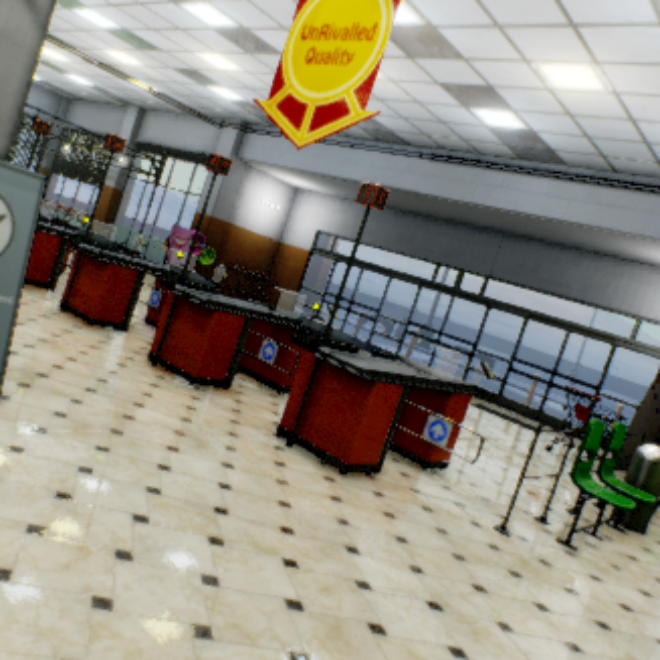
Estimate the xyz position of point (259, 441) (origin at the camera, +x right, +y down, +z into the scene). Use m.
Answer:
(-0.67, 1.01, 5.94)

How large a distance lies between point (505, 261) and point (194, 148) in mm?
9596

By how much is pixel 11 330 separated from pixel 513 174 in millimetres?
10663

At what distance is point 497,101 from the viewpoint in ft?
32.8

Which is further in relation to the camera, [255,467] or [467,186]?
[467,186]

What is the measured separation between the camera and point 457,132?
1229 centimetres

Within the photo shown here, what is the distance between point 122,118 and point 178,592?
840 inches

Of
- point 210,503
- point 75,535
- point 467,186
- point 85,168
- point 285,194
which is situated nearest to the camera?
point 75,535

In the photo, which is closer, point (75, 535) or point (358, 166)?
point (75, 535)

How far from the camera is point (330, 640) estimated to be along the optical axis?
310 cm

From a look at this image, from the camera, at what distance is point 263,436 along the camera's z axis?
20.1ft

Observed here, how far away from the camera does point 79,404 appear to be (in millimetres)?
5180

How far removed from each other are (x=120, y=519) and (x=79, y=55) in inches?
566

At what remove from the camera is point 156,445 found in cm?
488

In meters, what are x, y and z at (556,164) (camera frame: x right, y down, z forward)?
(4.23, -3.15, 12.39)

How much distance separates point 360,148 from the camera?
1515 centimetres

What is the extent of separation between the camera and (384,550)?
14.5ft

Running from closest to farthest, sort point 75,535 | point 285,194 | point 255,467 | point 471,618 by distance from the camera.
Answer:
point 75,535
point 471,618
point 255,467
point 285,194

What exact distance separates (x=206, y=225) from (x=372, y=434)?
42.8 ft

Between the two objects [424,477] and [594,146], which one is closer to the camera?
[424,477]

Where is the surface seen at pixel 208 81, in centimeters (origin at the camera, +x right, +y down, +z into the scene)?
(-280, -568, 1439)

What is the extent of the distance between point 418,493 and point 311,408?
4.09 feet

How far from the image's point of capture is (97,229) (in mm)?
19932
